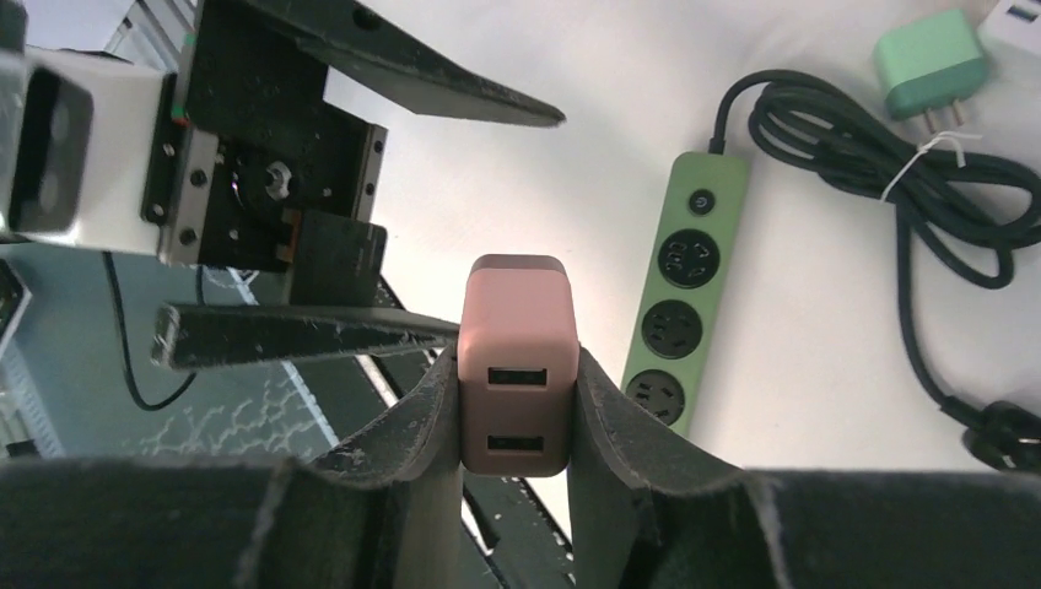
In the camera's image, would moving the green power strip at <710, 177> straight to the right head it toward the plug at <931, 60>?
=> Yes
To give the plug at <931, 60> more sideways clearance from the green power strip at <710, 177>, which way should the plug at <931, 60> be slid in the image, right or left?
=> Right
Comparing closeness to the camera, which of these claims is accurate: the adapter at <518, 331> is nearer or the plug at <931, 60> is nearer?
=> The adapter is nearer
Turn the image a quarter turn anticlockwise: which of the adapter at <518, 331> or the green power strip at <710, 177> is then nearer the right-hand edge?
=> The adapter
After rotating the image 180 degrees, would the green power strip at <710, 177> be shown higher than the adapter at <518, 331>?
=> No
